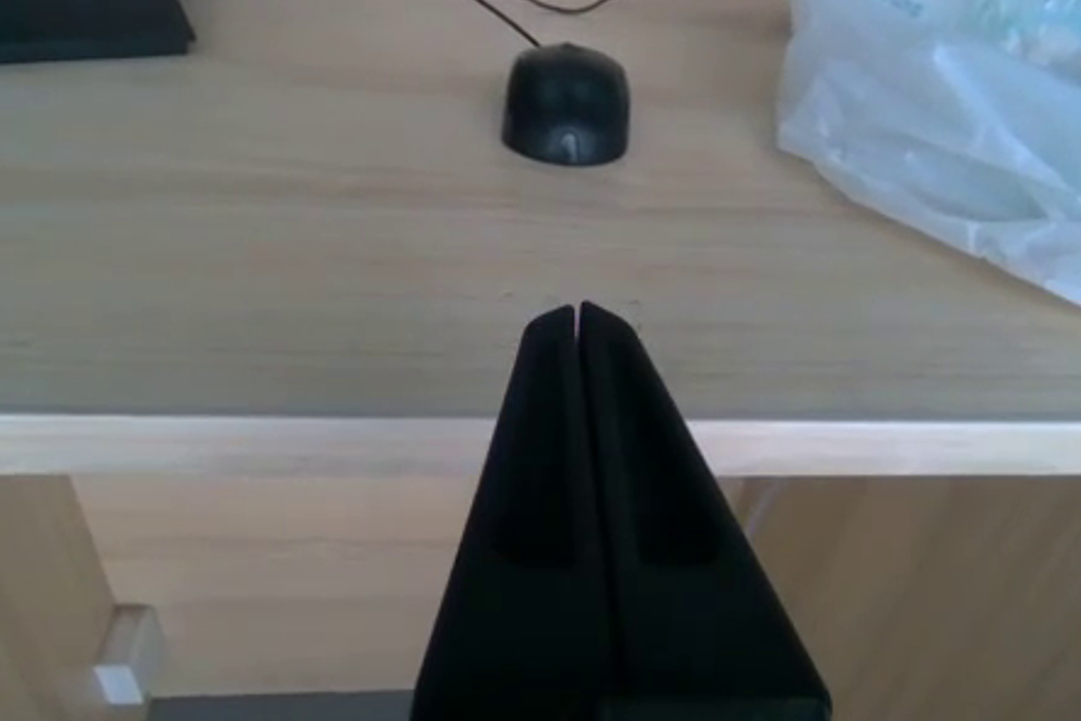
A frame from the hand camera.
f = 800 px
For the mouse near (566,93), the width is 5.0 centimetres.
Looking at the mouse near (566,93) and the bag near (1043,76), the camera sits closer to the bag.
